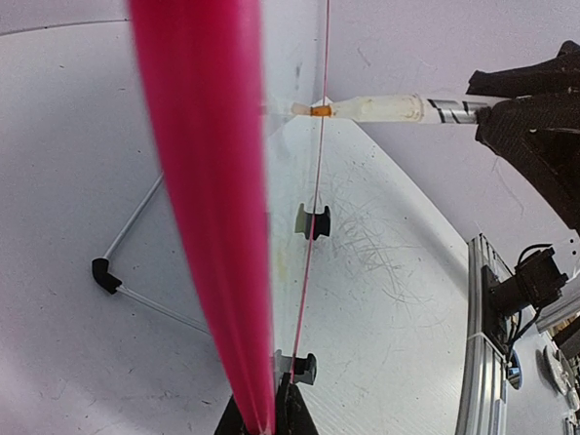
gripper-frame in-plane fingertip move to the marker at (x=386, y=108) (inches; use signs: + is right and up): [1.4, 3.1]
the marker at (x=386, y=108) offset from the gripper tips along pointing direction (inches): 1.5
